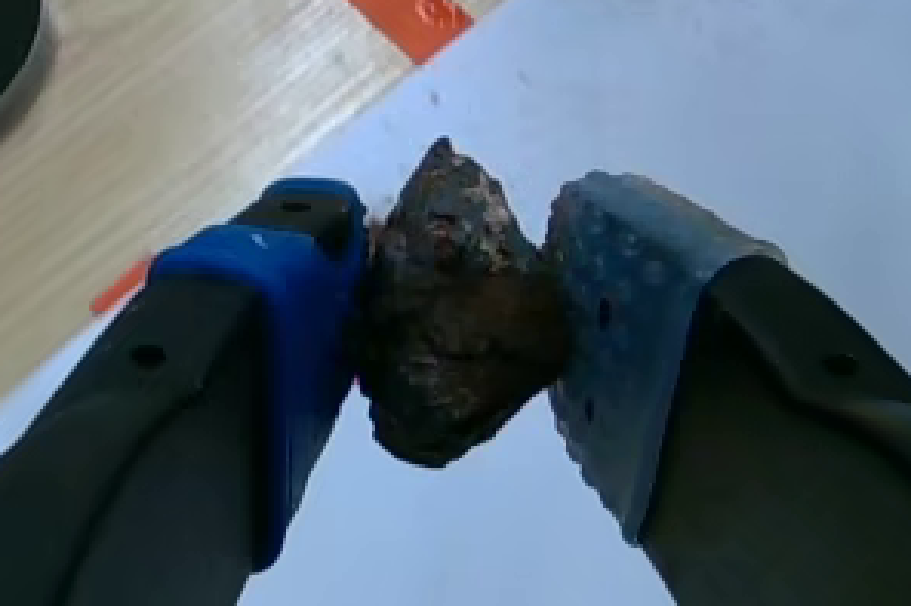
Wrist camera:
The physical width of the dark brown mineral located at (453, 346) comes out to 0.025 m.
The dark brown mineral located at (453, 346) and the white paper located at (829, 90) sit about 0.197 m from each other.
